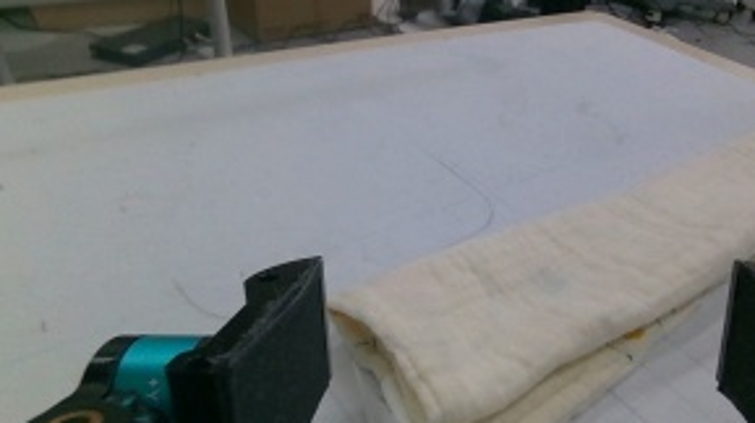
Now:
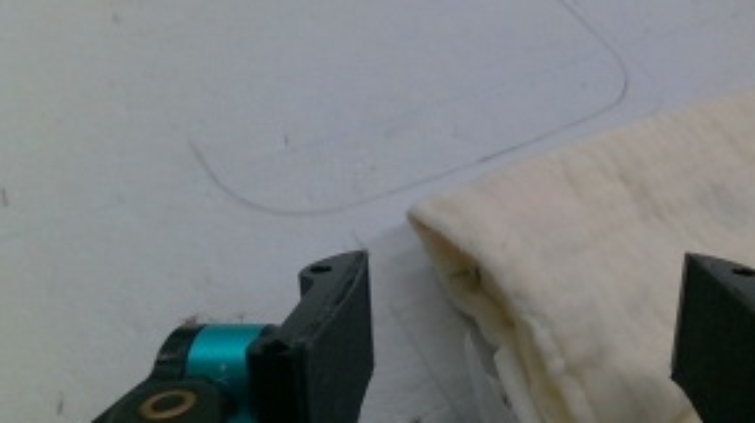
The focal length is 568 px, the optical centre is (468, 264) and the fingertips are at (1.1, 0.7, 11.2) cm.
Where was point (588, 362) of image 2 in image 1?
[432, 371]
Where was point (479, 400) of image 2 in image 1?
[370, 416]
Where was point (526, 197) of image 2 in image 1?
[400, 284]
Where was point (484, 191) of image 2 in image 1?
[371, 284]
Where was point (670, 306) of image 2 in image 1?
[502, 343]
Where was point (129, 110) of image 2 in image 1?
[131, 265]
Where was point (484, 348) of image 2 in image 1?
[376, 384]
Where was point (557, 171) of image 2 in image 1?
[425, 268]
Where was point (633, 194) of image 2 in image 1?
[481, 279]
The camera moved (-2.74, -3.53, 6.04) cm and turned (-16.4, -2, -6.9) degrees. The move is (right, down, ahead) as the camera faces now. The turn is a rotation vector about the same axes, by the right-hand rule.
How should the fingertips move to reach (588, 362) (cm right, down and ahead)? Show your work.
Same point in image 1: (432, 371)
Lens distortion: small
Corrected for the turn = (432, 371) rotated by (16.4, 2, 6.9) degrees = (450, 203)
Shift in y = 203 - 362 = -159 px
Pixels from centre = 203 - 264 = -61 px
Depth = (focal length × move down - pixels from centre × move ahead) / shift = (568 × (-3.53) - (-61) × 6.04) / (-159) = (-2005.04 - (-368.44)) / (-159) = -1636.6 / (-159) = 10.3 cm
Right of the camera = (x - centre x) × depth / focal length = (588 - 468) × 10.3 / 568 = 2.2 cm
Down from the camera = (y - centre y) × depth / focal length = (362 - 264) × 10.3 / 568 = 1.8 cm
Offset = (right, down, depth) - fingertips = (2.2, 1.8, 10.3) - (1.1, 0.7, 11.2) = (1.1, 1.1, -0.9) cm
Between the fingers? yes
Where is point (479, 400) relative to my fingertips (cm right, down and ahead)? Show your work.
Same point in image 1: (370, 416)
Lens distortion: small
Corrected for the turn = (370, 416) rotated by (16.4, 2, 6.9) degrees = (386, 239)
Shift in y = 239 - 400 = -161 px
Pixels from centre = 239 - 264 = -25 px
Depth = (focal length × move down - pixels from centre × move ahead) / shift = (568 × (-3.53) - (-25) × 6.04) / (-161) = (-2005.04 - (-151)) / (-161) = -1854.04 / (-161) = 11.5 cm
Right of the camera = (x - centre x) × depth / focal length = (479 - 468) × 11.5 / 568 = 0.2 cm
Down from the camera = (y - centre y) × depth / focal length = (400 - 264) × 11.5 / 568 = 2.8 cm
Offset = (right, down, depth) - fingertips = (0.2, 2.8, 11.5) - (1.1, 0.7, 11.2) = (-0.9, 2.1, 0.3) cm
Between the fingers? no
